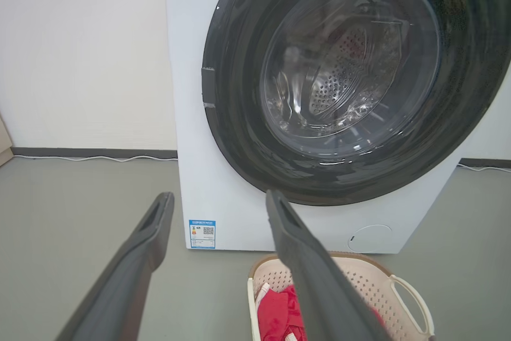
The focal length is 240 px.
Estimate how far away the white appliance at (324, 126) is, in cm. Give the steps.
Real span ≈ 53.5 cm
Endpoints: (176, 126), (474, 126)
Span in pixels = 474 - 176 = 298 px
Distance from the camera = focal length × real span / span in pixels = 240 × 53.5 / 298 = 43.1 cm
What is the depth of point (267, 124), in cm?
44.5
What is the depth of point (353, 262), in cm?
48.9
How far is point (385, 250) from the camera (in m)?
0.626
